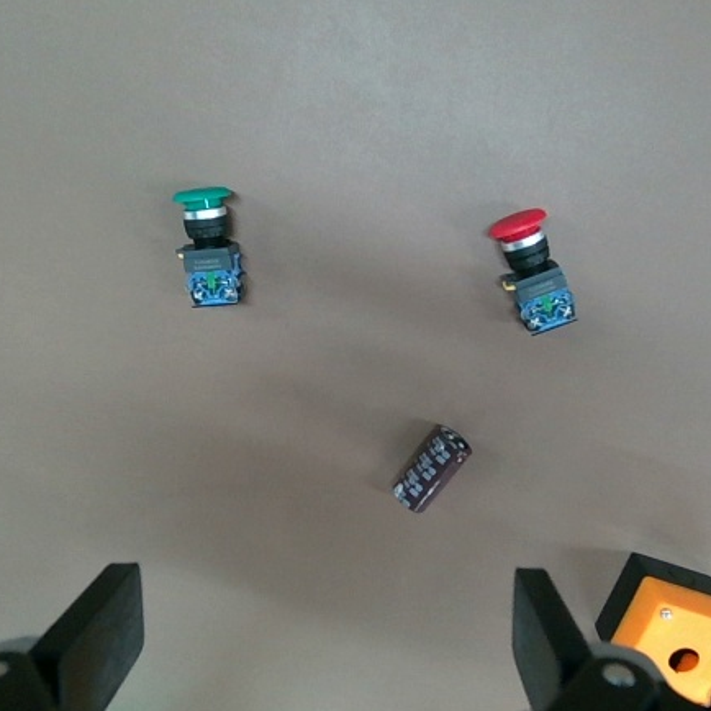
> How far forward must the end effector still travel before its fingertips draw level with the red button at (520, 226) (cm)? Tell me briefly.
Approximately 25.2 cm.
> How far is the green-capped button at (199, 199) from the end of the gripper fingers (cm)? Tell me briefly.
31.5 cm from the fingertips.
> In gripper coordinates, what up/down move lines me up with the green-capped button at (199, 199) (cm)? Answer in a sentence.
Shift 13.1 cm up.
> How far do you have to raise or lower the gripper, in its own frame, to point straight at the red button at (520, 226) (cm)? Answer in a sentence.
Move the gripper 11.1 cm up.
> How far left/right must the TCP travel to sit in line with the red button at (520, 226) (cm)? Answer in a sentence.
My estimate is 10.5 cm right.
